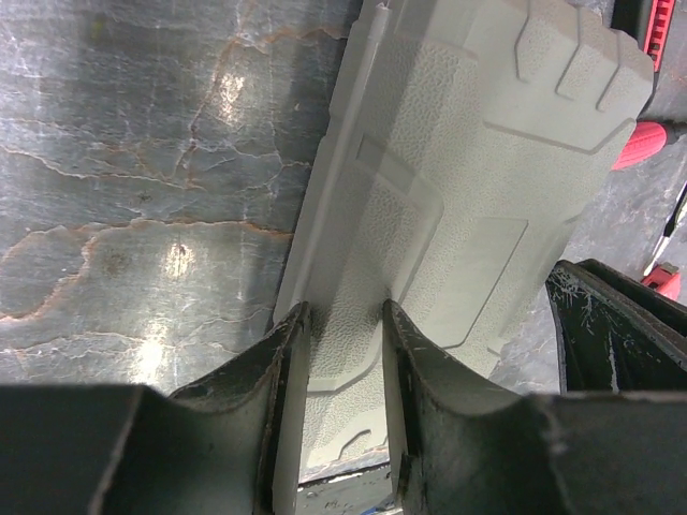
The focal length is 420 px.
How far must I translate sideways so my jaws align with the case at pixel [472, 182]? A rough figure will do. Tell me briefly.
About 40 millimeters right, I think.
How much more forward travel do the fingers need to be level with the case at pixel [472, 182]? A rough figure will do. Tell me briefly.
Looks like 20 millimeters.
